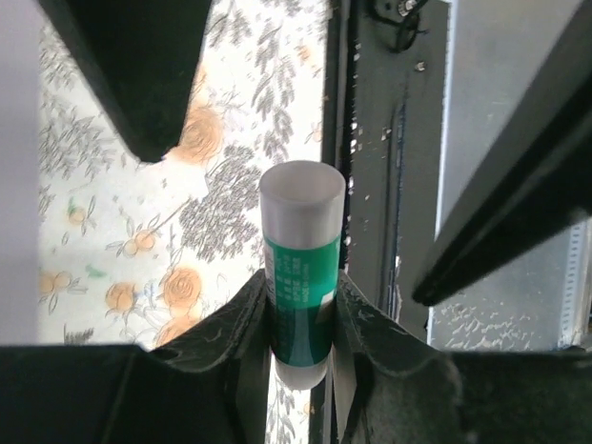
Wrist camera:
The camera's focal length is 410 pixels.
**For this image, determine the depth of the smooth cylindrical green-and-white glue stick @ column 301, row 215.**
8.8 cm

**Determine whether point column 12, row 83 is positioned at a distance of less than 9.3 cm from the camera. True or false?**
False

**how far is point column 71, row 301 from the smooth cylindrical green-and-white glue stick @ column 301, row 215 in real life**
21.4 cm

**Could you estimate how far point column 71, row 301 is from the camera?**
24.7 cm

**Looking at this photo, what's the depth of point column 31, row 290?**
23.5 cm

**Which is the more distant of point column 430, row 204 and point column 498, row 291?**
Point column 498, row 291

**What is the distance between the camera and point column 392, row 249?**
39.5 cm

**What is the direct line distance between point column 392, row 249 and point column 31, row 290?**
29.1 cm

